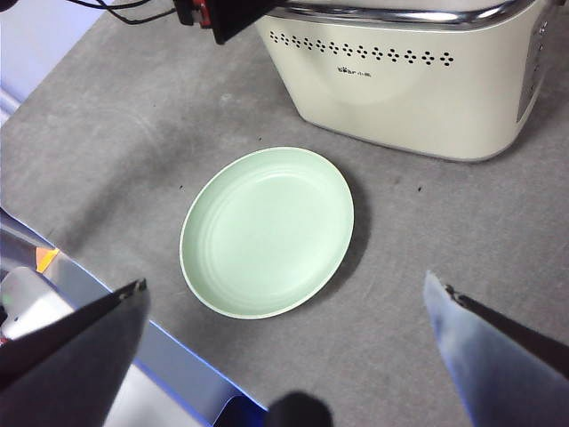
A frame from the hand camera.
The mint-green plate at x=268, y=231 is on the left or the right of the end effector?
Left.

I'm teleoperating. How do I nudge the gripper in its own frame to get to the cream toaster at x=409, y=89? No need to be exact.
Right 98 mm, up 47 mm, forward 231 mm.

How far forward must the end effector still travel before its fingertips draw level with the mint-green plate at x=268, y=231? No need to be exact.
288 mm.

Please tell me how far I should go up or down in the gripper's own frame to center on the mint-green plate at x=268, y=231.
Down 107 mm.

